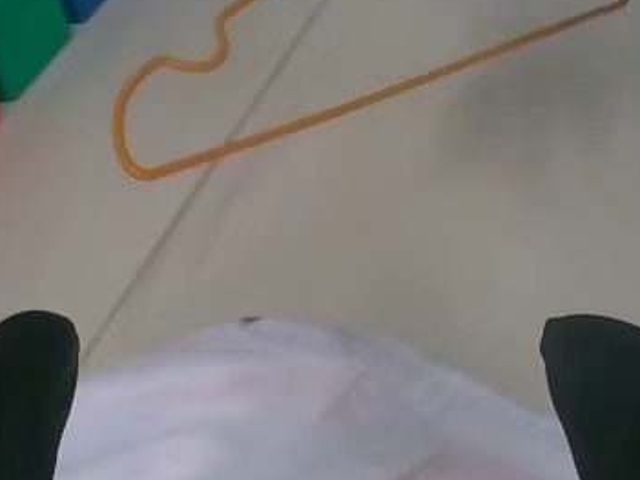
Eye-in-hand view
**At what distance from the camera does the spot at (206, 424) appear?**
10.5 inches, roughly.

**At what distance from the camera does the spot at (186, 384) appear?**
10.8 inches, roughly.

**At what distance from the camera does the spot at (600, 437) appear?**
3.6 inches, roughly.

